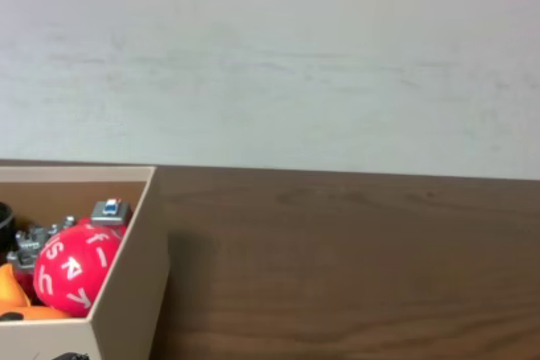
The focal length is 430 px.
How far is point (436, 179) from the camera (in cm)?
60.7
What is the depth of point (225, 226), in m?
0.47
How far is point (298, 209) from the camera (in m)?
0.51
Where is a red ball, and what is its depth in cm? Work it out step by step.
Location: (76, 257)
Endpoints: (54, 306), (90, 225)
Apparent span = √((90 − 54)² + (306 − 225)²) = 89 px
Actual span ≈ 5.7 cm
Depth = focal length × actual span ÷ apparent span = 430 × 5.7 ÷ 89 = 27.5 cm
